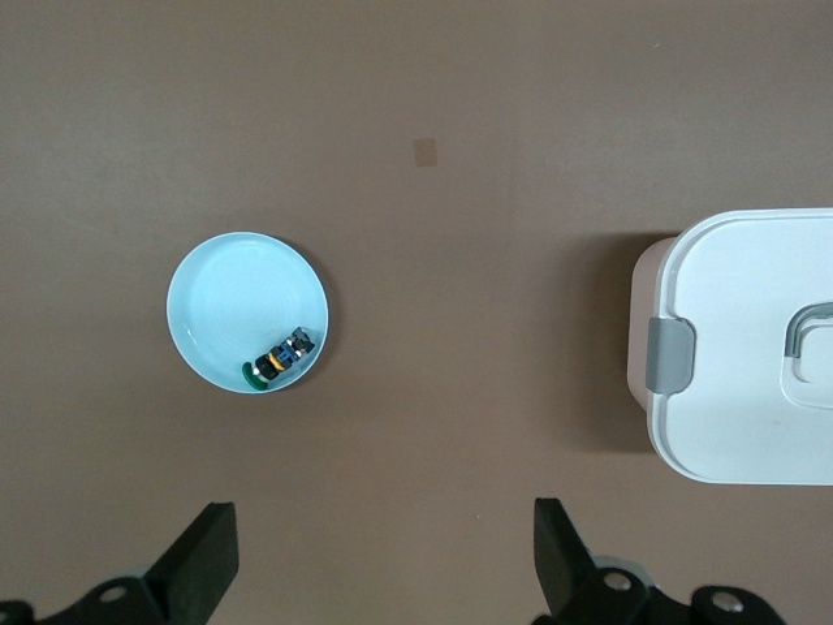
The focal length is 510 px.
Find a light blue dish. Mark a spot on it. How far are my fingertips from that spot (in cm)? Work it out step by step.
Where the fingertips would meet: at (389, 508), depth ≈ 16.4 cm
Light blue dish: at (244, 289), depth ≈ 58.3 cm
Ahead = object depth − fingertip depth = 58.3 − 16.4 = 41.9 cm
Right of the fingertips ≈ -19.4 cm
Down from the fingertips ≈ -9.5 cm
Total distance = √(ahead² + right² + down²) = √(41.9² + (-19.4)² + (-9.5)²) = 47.1 cm
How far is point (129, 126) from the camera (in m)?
0.559
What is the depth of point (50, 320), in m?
0.600
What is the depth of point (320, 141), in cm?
55.2
